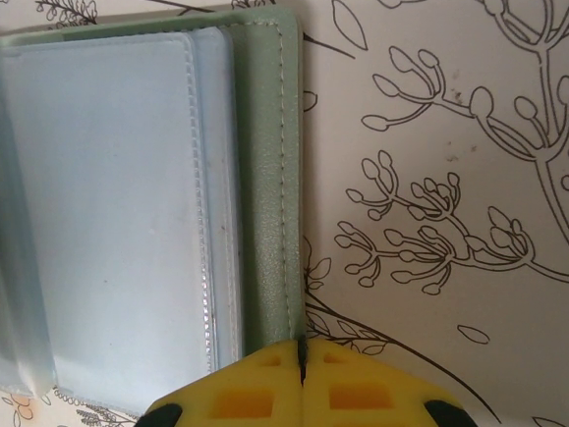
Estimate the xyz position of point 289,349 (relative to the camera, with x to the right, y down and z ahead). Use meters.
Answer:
(0.001, 0.030, 0.083)

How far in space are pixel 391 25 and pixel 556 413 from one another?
0.286 feet

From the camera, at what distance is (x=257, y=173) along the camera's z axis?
0.271ft

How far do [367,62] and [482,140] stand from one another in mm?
27

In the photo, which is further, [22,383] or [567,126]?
[22,383]

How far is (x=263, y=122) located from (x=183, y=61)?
20mm

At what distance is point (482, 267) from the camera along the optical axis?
77 mm

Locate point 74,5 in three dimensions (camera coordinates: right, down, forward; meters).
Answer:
(-0.051, -0.051, 0.094)

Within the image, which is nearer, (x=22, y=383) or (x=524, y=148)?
(x=524, y=148)

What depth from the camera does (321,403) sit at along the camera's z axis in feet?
0.205

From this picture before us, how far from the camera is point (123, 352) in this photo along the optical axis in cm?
10.3

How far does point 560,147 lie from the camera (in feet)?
0.222

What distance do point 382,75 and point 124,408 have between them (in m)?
0.113

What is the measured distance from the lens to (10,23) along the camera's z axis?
10.1 centimetres

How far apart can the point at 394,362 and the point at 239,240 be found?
0.046 metres

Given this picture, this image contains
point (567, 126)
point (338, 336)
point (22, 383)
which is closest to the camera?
point (567, 126)

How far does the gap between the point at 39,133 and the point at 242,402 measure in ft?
0.263

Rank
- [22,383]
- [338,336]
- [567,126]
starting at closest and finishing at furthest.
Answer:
[567,126] < [338,336] < [22,383]

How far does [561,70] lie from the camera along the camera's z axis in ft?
0.213

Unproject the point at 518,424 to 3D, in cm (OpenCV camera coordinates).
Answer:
(5.2, 4.7, 8.2)

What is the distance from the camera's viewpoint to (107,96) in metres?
0.086

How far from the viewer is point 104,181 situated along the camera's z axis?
0.302ft

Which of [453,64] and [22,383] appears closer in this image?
[453,64]
